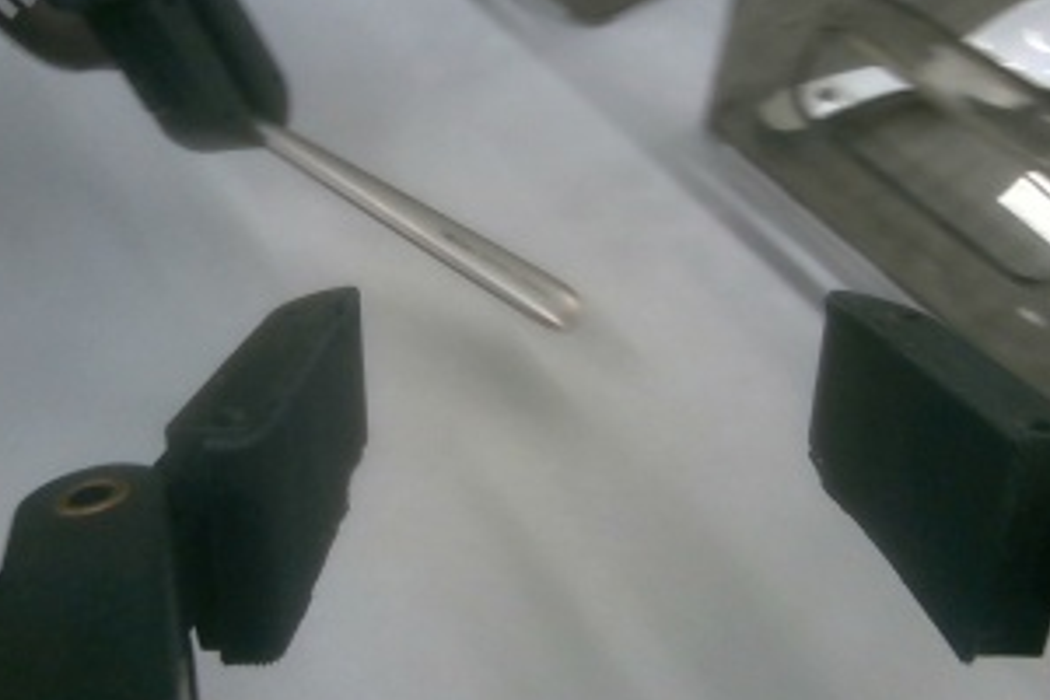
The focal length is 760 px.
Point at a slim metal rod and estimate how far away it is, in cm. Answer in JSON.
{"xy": [474, 257], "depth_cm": 20.8}
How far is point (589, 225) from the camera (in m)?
0.236
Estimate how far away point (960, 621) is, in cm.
7.4
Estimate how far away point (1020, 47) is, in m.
0.256
